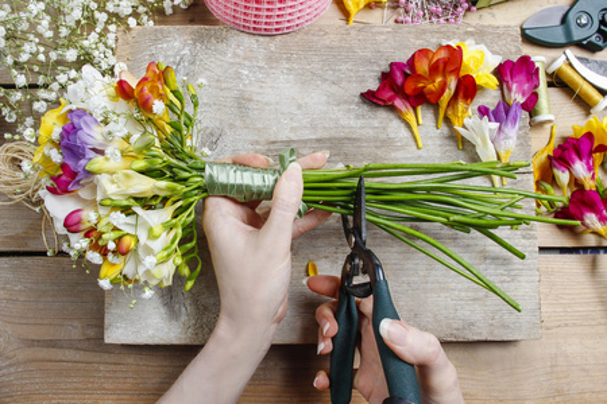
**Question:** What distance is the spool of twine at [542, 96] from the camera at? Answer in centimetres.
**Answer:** Approximately 61 cm

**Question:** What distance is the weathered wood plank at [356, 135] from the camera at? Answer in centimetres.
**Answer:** Approximately 58 cm

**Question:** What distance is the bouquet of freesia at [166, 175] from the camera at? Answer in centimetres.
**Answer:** Approximately 48 cm

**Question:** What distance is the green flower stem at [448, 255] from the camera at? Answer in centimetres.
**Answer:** Approximately 52 cm

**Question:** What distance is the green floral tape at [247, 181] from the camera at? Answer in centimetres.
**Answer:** Approximately 49 cm

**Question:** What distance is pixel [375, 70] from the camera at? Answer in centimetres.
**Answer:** Approximately 59 cm

